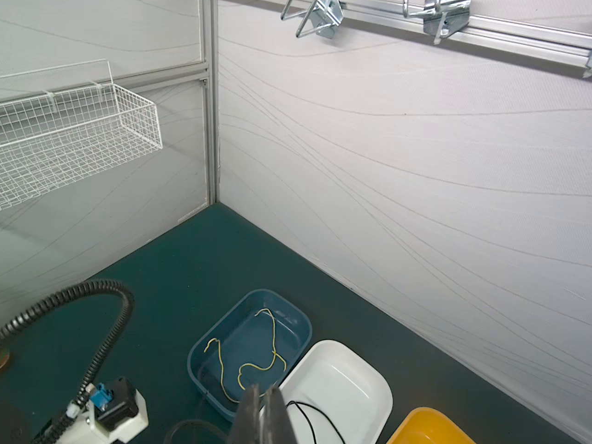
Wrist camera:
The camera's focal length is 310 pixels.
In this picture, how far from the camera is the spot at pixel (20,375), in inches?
Approximately 20.9 inches
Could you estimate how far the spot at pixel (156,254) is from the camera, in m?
Approximately 0.811 meters
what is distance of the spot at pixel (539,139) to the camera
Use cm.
Approximately 49.8 centimeters
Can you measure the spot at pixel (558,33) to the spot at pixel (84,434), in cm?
Approximately 65.3 centimeters
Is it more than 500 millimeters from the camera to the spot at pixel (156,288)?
Yep
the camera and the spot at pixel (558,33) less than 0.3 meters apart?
Nope
